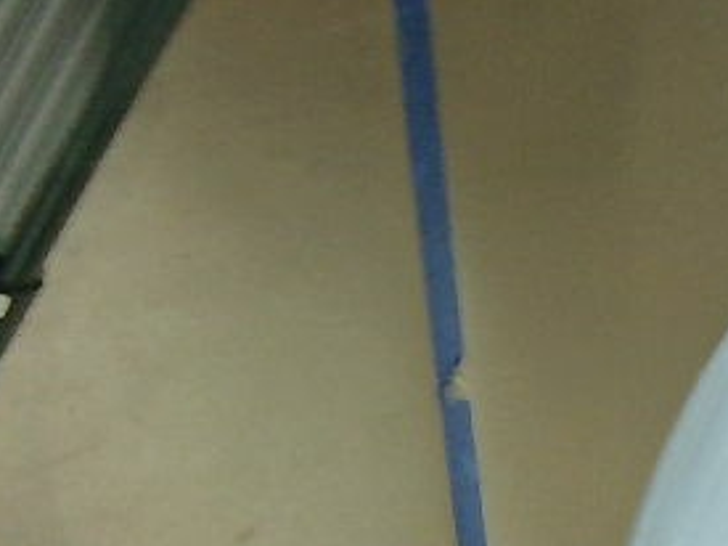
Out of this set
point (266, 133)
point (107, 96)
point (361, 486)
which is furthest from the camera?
point (361, 486)

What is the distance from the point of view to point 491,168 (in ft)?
1.193

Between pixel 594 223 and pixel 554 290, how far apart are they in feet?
0.078

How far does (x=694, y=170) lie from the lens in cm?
37.6

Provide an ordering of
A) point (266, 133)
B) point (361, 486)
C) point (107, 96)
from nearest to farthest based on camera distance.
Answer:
point (107, 96) → point (266, 133) → point (361, 486)

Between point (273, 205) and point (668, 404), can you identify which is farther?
point (668, 404)

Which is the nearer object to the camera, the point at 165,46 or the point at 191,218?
the point at 165,46

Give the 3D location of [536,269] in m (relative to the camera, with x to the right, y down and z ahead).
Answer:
(0.053, -0.001, 0.376)

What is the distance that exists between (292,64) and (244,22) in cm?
1.7

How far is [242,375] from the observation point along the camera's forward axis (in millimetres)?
368

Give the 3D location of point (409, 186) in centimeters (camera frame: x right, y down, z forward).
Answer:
(1.3, -2.5, 36.0)

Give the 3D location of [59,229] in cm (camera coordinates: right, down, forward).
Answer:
(-7.9, -1.1, 33.4)

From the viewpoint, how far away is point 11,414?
359 mm

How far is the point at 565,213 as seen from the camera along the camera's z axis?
37.3 centimetres

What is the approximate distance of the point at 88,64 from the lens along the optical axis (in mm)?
317

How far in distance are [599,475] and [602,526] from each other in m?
0.020

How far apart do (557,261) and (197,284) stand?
10.9 centimetres

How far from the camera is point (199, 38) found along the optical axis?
0.336m

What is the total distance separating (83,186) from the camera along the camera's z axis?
1.089 ft

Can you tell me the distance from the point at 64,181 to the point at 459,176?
110 mm

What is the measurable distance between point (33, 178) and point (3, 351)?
0.048 meters

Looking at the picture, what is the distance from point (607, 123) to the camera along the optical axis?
36.6 centimetres
